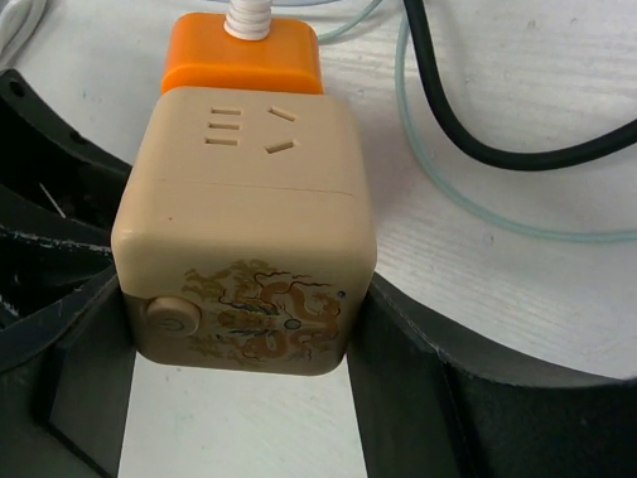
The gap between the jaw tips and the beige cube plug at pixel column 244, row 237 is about 0.05 meters.
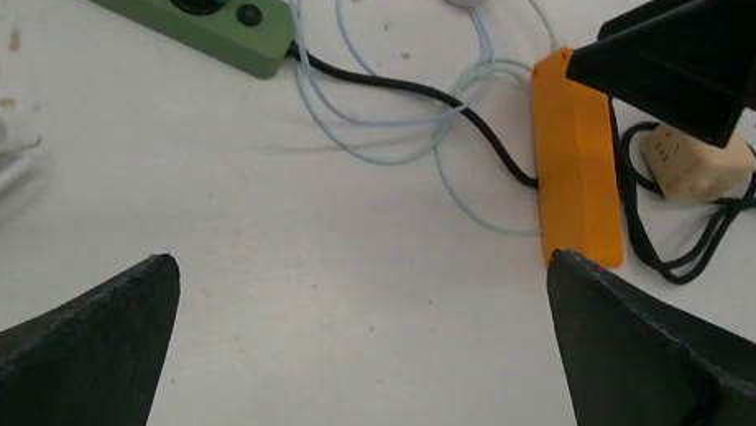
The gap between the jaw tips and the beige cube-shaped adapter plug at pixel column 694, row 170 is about 0.41 meters.
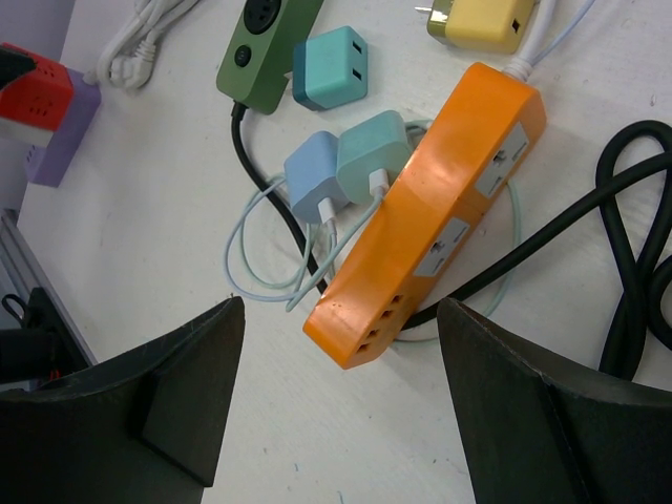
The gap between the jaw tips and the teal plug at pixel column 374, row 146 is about 0.10 meters.
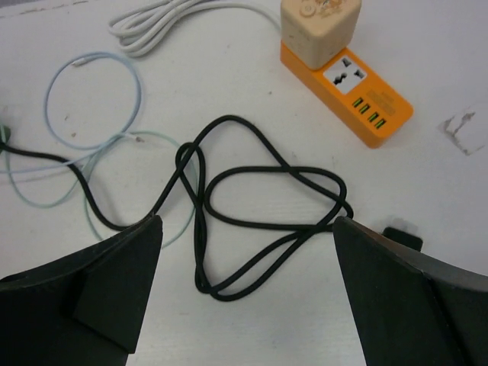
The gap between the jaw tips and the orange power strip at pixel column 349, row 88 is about 0.22 meters.
